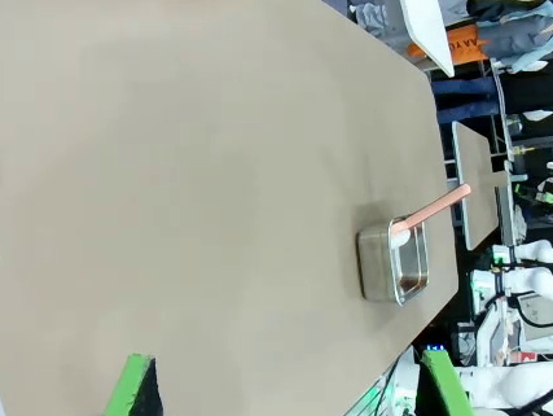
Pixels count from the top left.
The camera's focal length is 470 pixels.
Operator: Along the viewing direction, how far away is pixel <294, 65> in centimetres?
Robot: 58.4
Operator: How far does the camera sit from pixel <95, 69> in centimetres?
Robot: 32.6
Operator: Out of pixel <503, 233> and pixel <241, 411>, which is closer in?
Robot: pixel <241, 411>
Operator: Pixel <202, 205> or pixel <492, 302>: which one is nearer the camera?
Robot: pixel <202, 205>
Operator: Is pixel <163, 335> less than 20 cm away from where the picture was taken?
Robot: no
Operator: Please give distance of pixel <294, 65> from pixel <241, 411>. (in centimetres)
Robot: 41.4
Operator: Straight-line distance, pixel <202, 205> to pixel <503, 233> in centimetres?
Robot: 305.8
